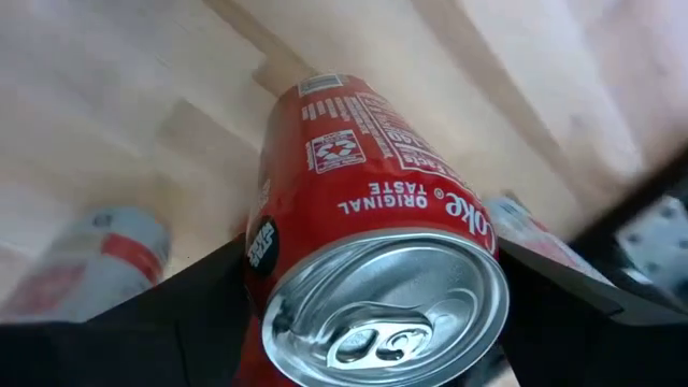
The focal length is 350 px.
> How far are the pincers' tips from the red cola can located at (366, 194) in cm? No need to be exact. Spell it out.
Four centimetres
